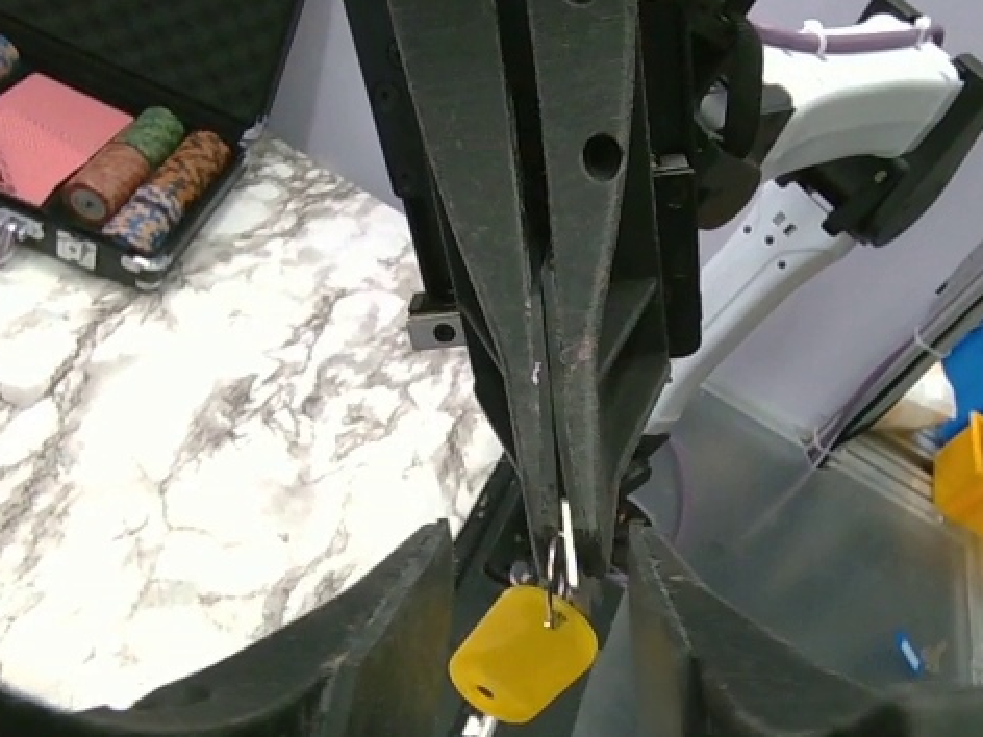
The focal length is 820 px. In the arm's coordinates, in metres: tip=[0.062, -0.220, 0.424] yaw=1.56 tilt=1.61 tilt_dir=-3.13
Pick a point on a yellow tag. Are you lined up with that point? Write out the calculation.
Yellow tag: pixel (515, 663)
Where the gripper would land if lowered vertically: (529, 558)
Offset right in the image ≈ 0.006 m
Offset up in the image ≈ -0.009 m
Image right, in the arm's axes = (cos(yaw), sin(yaw)) = (cos(1.56), sin(1.56)) = (0.011, 1.000)
Image up, in the arm's axes = (-sin(yaw), cos(yaw)) = (-1.000, 0.011)
Move = offset right * image right + offset up * image up = 0.006 * (0.011, 1.000) + (-0.009) * (-1.000, 0.011) = (0.009, 0.006) m
Goal = tip + move = (0.062, -0.220) + (0.009, 0.006) = (0.071, -0.214) m
Length of the move = sqrt(0.009^2 + 0.006^2) = 0.011 m
Lined up (within 0.02 m)? 0.011 < 0.02, so yes
